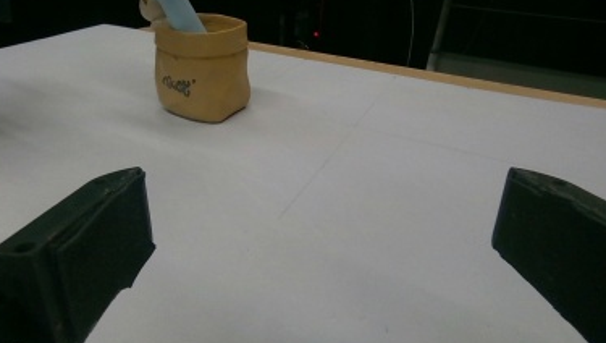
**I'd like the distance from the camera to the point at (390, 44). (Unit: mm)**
1673 mm

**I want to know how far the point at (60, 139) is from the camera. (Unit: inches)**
10.8 in

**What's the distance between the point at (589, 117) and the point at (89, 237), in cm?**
41.0 cm

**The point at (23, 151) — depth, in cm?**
25.8 cm

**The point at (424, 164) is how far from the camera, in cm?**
26.1 cm

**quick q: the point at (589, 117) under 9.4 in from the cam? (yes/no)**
No

